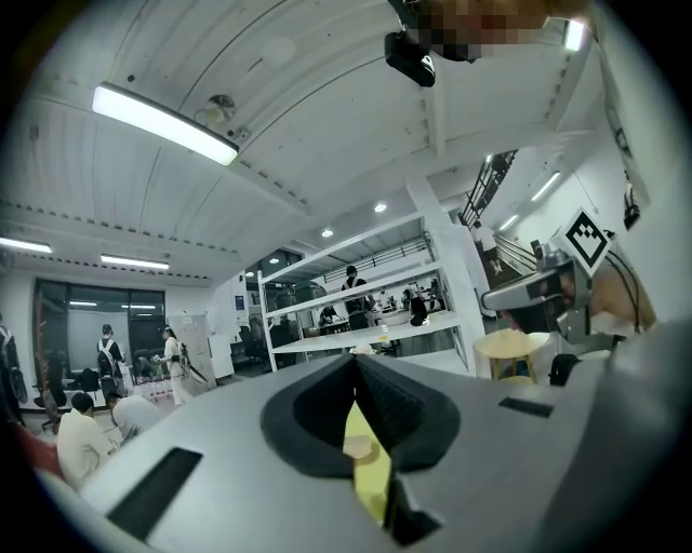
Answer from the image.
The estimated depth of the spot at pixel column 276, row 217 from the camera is 2.35 m.
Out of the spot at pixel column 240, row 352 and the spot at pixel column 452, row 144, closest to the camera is the spot at pixel column 452, row 144.
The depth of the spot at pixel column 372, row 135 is 1.40 m.
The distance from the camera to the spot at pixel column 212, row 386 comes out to 2.68 m.
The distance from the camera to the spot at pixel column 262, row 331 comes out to 4.74 m.
